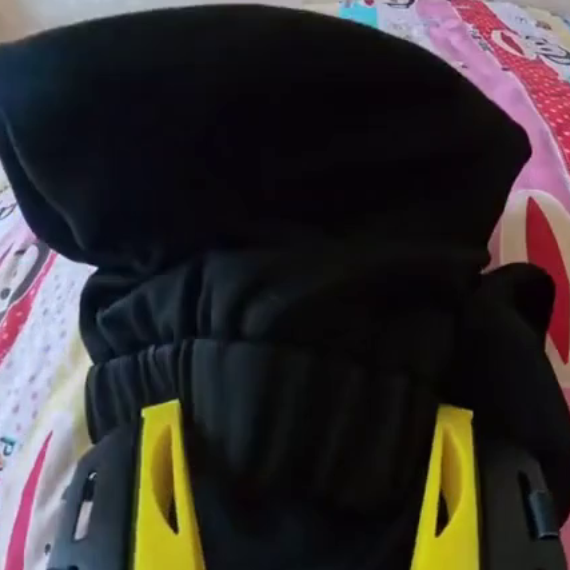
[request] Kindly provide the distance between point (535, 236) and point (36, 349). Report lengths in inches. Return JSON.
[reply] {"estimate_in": 18}
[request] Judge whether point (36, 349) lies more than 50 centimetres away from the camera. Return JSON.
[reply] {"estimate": false}
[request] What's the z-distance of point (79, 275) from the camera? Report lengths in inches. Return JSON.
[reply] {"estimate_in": 14}
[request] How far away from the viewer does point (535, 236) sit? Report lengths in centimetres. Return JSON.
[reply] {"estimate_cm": 28}
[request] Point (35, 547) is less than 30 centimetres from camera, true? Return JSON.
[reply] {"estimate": true}
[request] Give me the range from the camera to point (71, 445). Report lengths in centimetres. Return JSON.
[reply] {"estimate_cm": 22}
